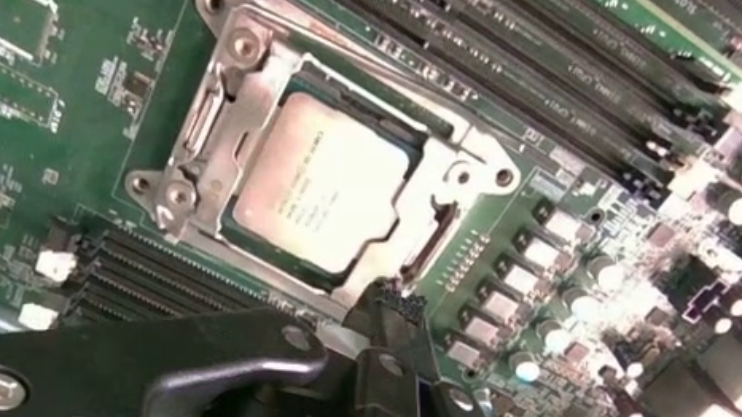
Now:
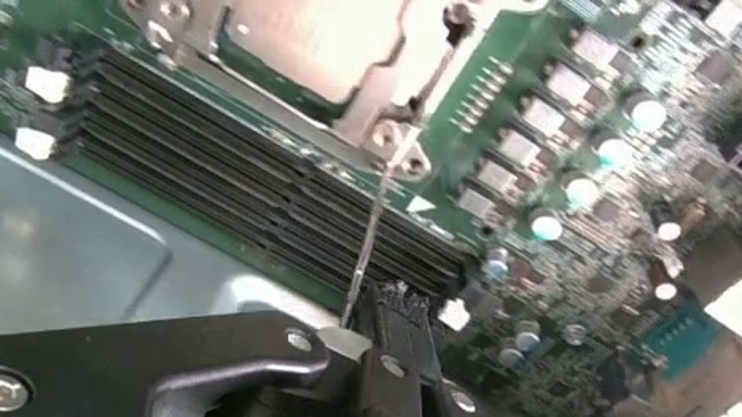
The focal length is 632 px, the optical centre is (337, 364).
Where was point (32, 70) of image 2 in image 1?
[43, 255]
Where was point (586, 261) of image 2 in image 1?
[561, 395]
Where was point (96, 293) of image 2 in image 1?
out of view
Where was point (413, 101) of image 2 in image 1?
[404, 268]
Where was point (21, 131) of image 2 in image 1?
[26, 307]
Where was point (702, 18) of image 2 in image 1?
[652, 204]
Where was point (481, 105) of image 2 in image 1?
[463, 269]
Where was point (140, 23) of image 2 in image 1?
[147, 206]
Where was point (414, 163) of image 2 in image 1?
hidden
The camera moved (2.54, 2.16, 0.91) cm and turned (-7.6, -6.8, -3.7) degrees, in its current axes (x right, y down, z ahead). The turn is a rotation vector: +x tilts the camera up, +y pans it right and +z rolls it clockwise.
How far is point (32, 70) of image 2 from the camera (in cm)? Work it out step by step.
Same point in image 1: (43, 255)
Lens distortion: small
With the camera's turn undone = (43, 255) rotated by (7.6, 6.8, 3.7) degrees = (132, 157)
Parallax in x = 132 - 32 = 100 px
Pixels from centre = 132 - 337 = -205 px
Depth = (focal length * move right - pixels from centre * move ahead) / parallax = (632 * 2.54 - (-205) * 0.91) / 100 = (1605.28 - (-186.55)) / 100 = 1791.83 / 100 = 17.9 cm
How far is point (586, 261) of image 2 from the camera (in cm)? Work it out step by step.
Same point in image 1: (561, 395)
Lens distortion: small
With the camera's turn undone = (561, 395) rotated by (7.6, 6.8, 3.7) degrees = (650, 328)
Parallax in y = 328 - 261 = 67 px
Pixels from centre = 328 - 364 = -36 px
Depth = (focal length * move down - pixels from centre * move ahead) / parallax = (632 * 2.16 - (-36) * 0.91) / 67 = (1365.12 - (-32.76)) / 67 = 1397.88 / 67 = 20.9 cm
